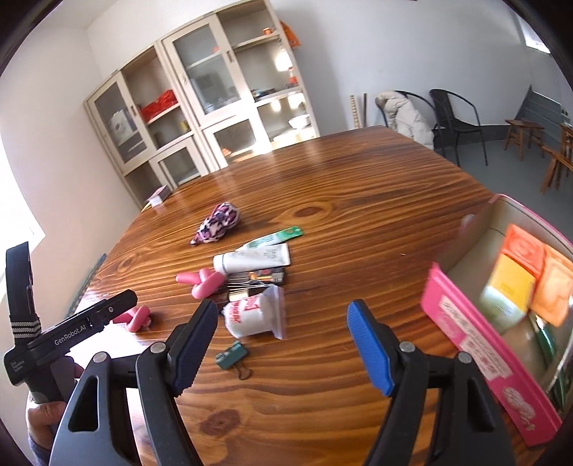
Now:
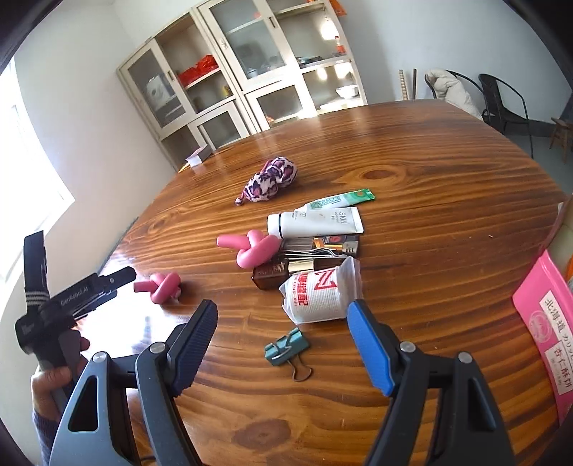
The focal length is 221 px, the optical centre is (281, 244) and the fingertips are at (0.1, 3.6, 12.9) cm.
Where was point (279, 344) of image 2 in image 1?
[226, 353]
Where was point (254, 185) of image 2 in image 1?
[204, 229]
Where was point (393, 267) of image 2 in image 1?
[311, 289]
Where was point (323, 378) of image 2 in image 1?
[259, 376]
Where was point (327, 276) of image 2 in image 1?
[253, 300]
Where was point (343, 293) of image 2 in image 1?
[268, 312]
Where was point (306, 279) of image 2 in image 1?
[238, 304]
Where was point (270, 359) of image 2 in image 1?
[221, 365]
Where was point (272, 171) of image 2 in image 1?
[219, 216]
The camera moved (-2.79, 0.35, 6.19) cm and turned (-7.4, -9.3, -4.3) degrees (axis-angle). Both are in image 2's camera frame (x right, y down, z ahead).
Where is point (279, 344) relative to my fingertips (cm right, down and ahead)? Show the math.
Same point in image 1: (226, 353)
Lens distortion: too large to triangulate
Depth ≈ 15.9 cm
Right of the camera ≈ -0.1 cm
Down from the camera ≈ 7.7 cm
From the fingertips = (right, down, depth) - fingertips = (-0.1, 7.7, 15.9) - (0.1, 3.6, 12.9) = (-0.2, 4.1, 3.0) cm
Would closing now pinch that exact spot? no
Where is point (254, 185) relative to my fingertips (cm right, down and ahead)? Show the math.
Same point in image 1: (204, 229)
Lens distortion: small
With the camera's turn undone = (204, 229) rotated by (7.4, 9.3, 4.3) degrees = (244, 197)
Shift in y = 197 - 185 = 12 px
Pixels from centre = 197 - 244 = -47 px
Depth = (focal length × move down - pixels from centre × move ahead) / shift = (221 × 0.35 - (-47) × 6.19) / 12 = (77.35 - (-290.93)) / 12 = 368.28 / 12 = 30.7 cm
Right of the camera ≈ -3.9 cm
Down from the camera ≈ -8.5 cm
From the fingertips = (right, down, depth) - fingertips = (-3.9, -8.5, 30.7) - (0.1, 3.6, 12.9) = (-4.0, -12.1, 17.8) cm
Would closing now pinch that exact spot? no
